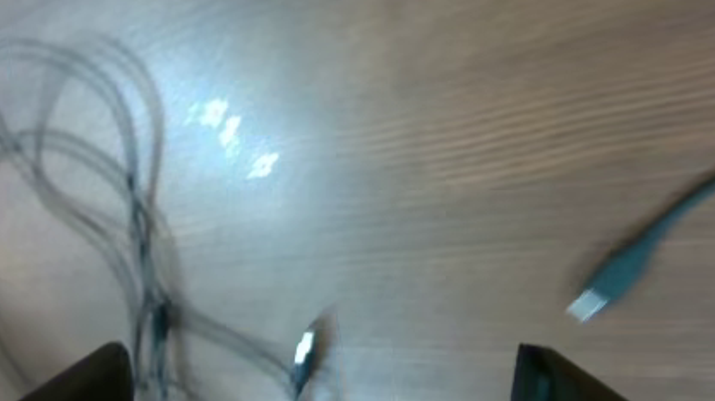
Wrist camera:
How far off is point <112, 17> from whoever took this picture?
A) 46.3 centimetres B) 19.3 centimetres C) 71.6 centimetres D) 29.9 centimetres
D
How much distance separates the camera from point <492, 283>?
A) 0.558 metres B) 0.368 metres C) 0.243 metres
C
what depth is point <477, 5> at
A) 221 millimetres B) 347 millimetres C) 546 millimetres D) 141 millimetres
A
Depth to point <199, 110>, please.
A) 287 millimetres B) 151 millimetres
A
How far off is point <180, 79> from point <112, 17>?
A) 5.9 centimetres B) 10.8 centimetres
A
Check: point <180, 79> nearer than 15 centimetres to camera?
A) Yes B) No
B
